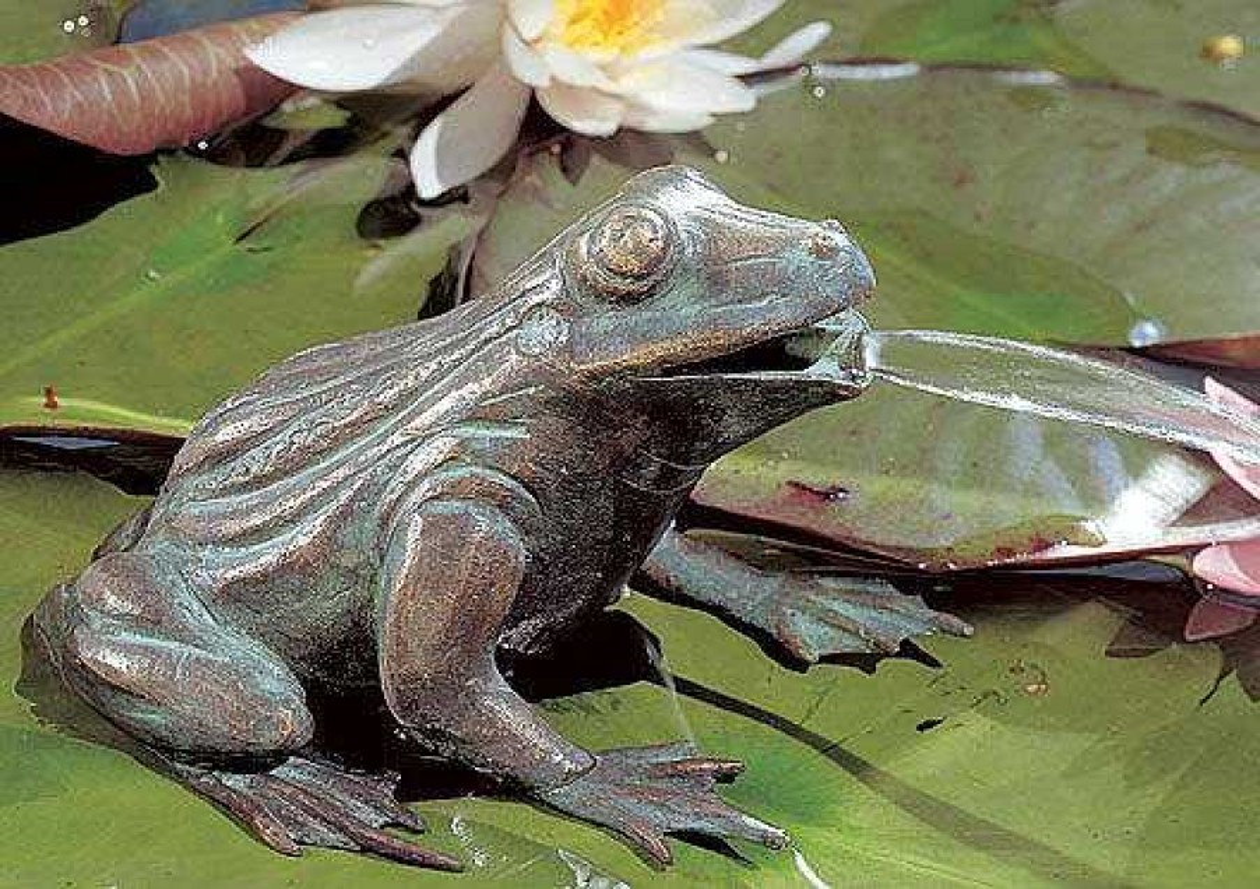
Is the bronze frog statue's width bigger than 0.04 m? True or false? true
